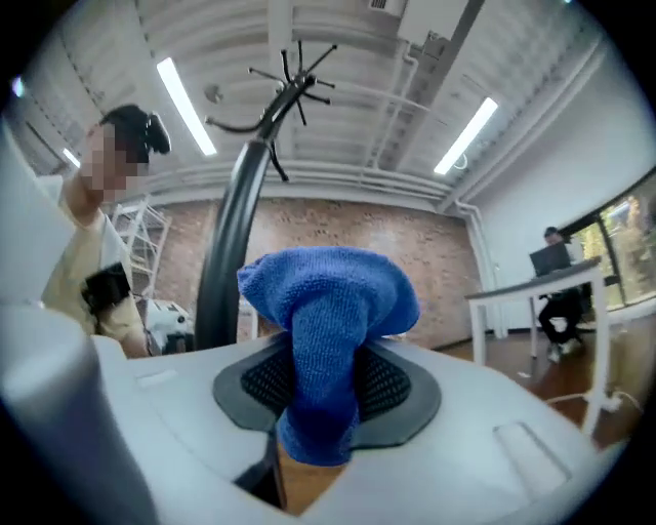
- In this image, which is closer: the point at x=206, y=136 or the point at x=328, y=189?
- the point at x=206, y=136
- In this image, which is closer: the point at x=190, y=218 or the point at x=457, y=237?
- the point at x=190, y=218
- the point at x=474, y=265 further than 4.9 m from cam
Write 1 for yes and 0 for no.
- 0
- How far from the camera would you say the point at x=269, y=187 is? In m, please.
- ~2.29 m
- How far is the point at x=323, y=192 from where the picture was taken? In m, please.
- ~2.35 m
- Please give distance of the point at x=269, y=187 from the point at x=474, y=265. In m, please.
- ~3.87 m
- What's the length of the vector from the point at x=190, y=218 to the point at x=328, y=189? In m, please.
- ~2.40 m
